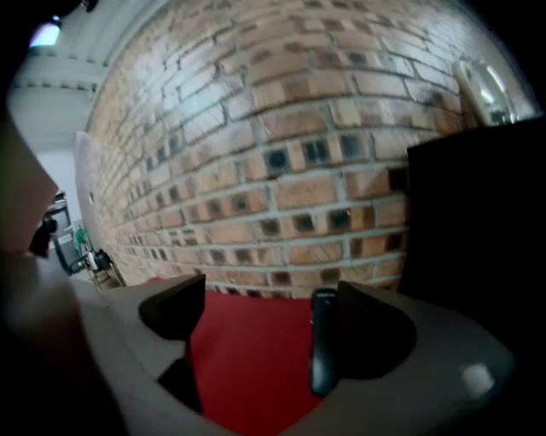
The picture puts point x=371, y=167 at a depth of 20.5 cm.
